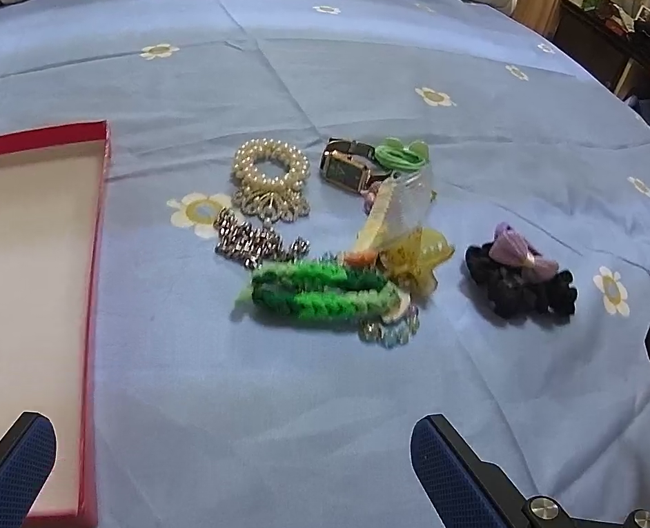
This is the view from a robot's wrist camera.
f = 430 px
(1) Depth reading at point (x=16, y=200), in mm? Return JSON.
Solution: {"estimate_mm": 247}
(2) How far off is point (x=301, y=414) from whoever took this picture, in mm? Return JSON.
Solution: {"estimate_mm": 188}
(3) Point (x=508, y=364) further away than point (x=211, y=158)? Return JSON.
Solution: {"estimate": false}
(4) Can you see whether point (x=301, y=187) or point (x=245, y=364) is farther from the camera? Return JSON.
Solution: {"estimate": "point (x=301, y=187)"}
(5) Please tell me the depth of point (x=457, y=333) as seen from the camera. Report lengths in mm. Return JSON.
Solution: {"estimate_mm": 241}
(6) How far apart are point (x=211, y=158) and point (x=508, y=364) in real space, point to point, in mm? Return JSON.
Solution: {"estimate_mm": 253}
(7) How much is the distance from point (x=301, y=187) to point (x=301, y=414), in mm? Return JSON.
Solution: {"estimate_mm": 169}
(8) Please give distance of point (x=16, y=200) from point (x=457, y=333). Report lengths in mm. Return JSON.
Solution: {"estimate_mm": 311}
